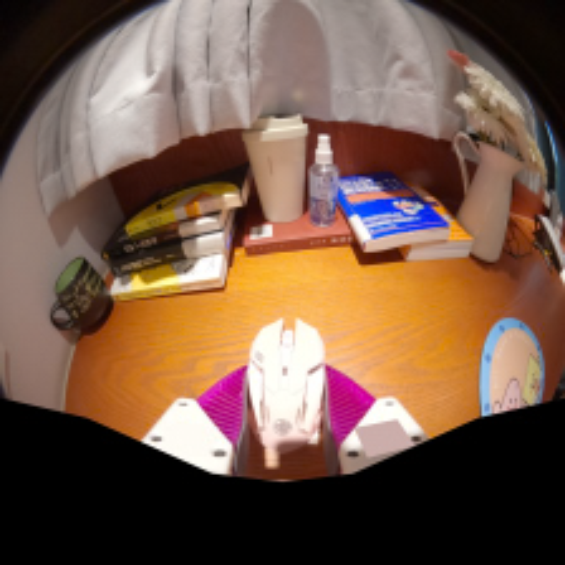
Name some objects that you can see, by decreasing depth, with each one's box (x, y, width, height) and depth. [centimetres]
1. red book: [242, 194, 111, 61], 32.1 cm
2. blue book: [338, 172, 111, 80], 28.9 cm
3. yellow and black book: [111, 252, 116, 48], 27.4 cm
4. clear spray bottle: [308, 134, 33, 93], 26.5 cm
5. white paper cup: [242, 116, 66, 106], 24.2 cm

